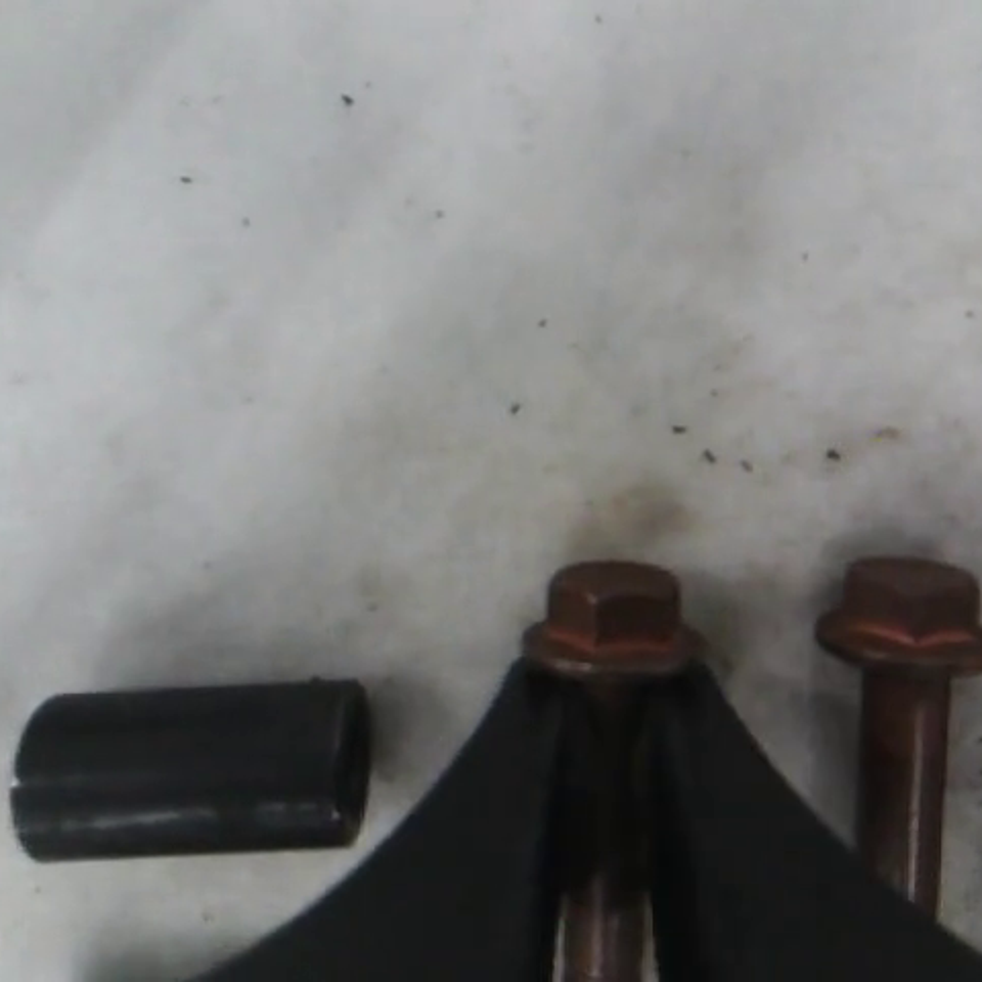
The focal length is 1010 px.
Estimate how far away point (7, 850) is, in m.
0.120
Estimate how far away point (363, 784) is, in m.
0.115
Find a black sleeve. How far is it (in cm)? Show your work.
Location: (187, 768)
Opposite edges: (187, 688), (195, 853)
Size in the image = √((195 − 187)² + (853 − 688)²) = 165 px
True size ≈ 1.7 cm
Depth = focal length × true size / size in the image = 1010 × 1.7 / 165 = 10.4 cm
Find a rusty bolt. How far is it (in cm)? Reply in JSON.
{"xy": [616, 612], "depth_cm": 10.5}
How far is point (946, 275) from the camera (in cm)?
12.2
